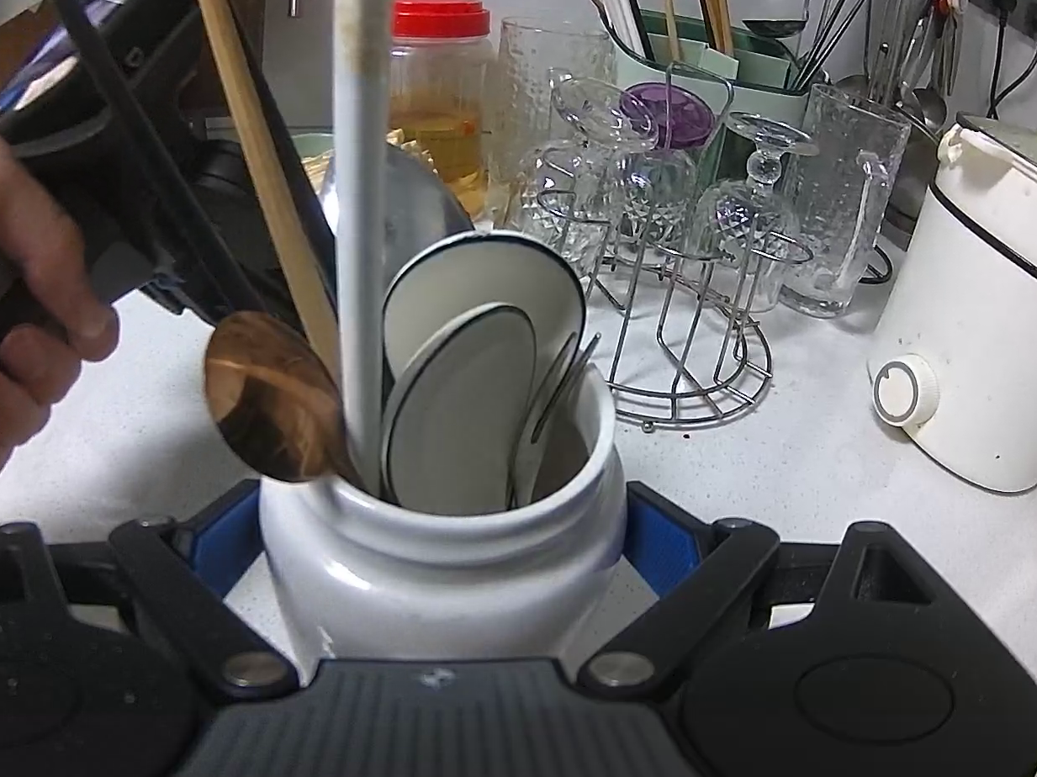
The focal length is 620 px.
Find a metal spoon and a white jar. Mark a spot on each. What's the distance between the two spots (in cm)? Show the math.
Metal spoon: pixel (272, 399), depth ≈ 8.3 cm
White jar: pixel (371, 577), depth ≈ 8.2 cm
Gap across the image ≈ 2.8 cm
Depth gap = 8.3 − 8.2 = 0.1 cm
Total distance = √(gap across the image² + depth gap²) = √(2.8² + 0.1²) = 2.8 cm
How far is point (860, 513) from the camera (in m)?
0.250
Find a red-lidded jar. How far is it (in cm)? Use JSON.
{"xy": [441, 38], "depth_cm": 38.8}
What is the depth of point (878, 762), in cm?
3.6
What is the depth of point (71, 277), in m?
0.153
